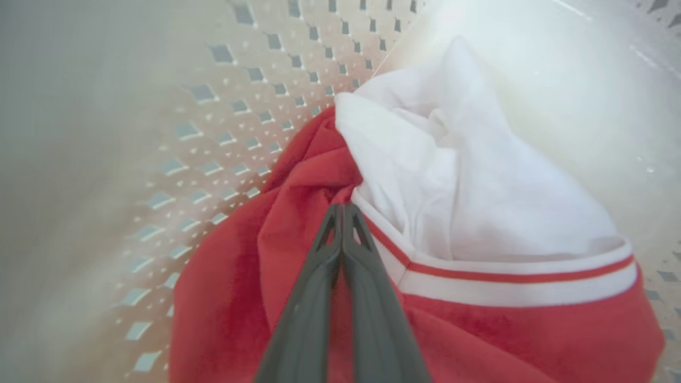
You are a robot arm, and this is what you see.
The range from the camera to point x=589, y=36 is 5 inches.
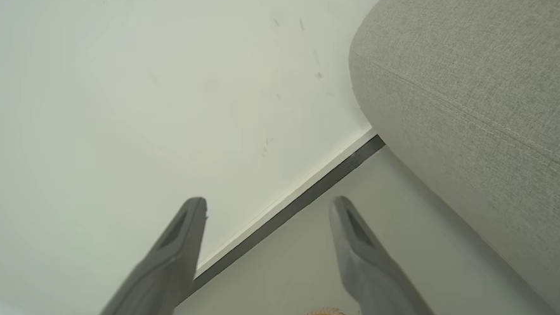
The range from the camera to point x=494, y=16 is 10 inches.
